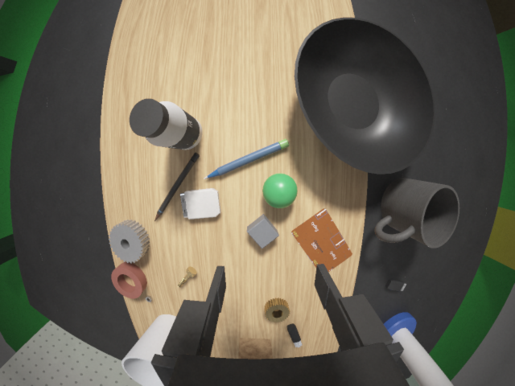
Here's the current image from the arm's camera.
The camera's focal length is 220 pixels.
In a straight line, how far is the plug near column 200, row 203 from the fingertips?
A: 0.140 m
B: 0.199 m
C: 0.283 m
A
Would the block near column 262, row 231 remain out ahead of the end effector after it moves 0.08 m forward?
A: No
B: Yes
B
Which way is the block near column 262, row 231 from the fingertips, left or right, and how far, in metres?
0.003 m left
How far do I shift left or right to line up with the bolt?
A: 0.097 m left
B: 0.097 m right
A
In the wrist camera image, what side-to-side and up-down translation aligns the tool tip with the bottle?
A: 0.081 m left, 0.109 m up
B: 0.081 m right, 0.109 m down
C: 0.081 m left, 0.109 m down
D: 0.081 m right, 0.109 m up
A
